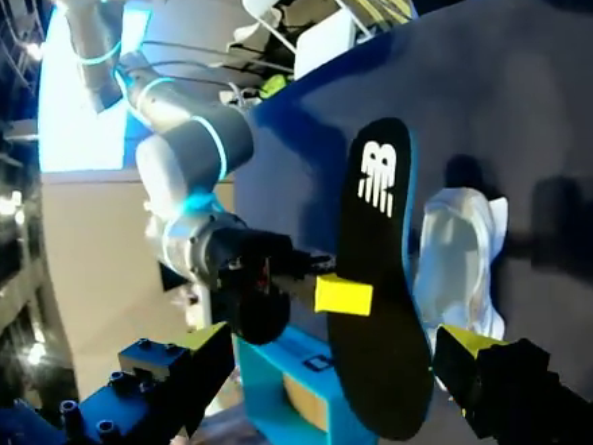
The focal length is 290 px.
- the point at (216,254)-the point at (440,426) closer to camera: point at (216,254)
- farther item, the point at (375,428) vs the point at (325,229): point at (325,229)
- viewer distance to the point at (233,11) (mm): 1932
